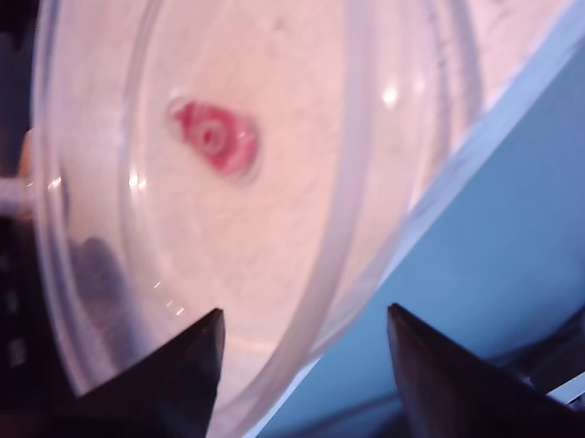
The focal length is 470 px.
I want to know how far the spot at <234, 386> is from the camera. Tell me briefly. It's roughly 224 millimeters from the lens.
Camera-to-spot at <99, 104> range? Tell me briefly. Roughly 354 millimeters.
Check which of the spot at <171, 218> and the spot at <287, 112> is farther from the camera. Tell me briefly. The spot at <171, 218> sits farther back.
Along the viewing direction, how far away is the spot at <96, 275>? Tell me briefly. The depth is 335 millimeters.
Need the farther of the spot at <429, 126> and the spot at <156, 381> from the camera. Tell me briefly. It's the spot at <429, 126>.
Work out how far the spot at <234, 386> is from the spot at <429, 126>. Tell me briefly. 152 millimeters
